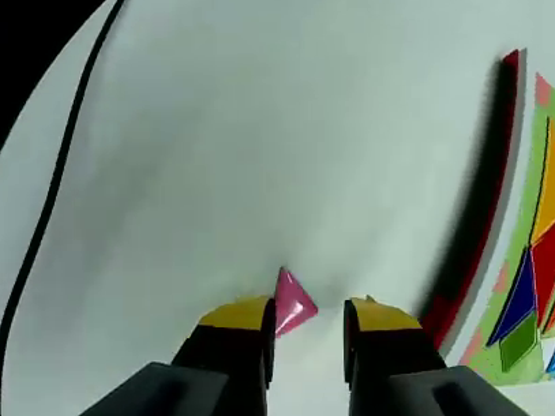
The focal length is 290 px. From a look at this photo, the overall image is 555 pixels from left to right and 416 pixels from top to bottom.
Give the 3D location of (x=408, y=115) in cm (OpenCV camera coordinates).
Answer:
(7.1, -4.9, 13.9)

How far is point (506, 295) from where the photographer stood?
11.6 centimetres

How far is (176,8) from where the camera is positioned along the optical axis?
135 millimetres

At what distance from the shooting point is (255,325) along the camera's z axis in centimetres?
9.5

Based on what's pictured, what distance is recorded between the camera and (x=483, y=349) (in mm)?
116

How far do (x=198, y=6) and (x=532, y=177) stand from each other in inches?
8.76

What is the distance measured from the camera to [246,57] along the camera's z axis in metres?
0.14

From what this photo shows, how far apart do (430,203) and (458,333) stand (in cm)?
7.2

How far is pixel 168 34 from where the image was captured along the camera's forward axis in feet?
0.44

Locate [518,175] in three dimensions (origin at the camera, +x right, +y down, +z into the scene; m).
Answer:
(0.124, -0.012, 0.110)

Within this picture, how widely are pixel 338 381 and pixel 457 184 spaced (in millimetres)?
131

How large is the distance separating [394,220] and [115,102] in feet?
0.54

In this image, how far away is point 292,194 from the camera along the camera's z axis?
138 mm

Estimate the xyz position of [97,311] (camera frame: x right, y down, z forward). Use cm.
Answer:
(-10.5, 6.3, 13.6)

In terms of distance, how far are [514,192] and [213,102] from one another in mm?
162

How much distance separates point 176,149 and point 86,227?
0.229ft

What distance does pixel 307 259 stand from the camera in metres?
0.14

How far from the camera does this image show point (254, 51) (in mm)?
137
